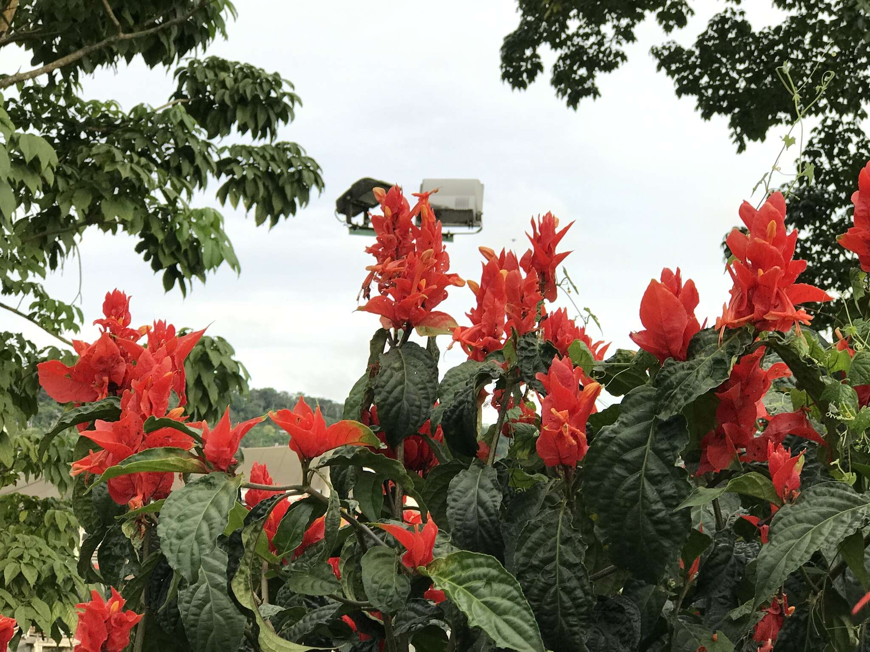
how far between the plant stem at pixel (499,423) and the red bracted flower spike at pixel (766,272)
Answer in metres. 0.315 metres.
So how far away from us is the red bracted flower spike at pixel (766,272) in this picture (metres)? 1.100 metres.
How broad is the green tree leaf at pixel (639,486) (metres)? 0.093 metres.
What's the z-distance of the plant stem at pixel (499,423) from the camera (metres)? 1.262 metres.
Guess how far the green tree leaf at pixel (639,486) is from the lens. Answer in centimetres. 108.4 centimetres.
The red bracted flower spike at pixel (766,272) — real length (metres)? 0.120 metres.
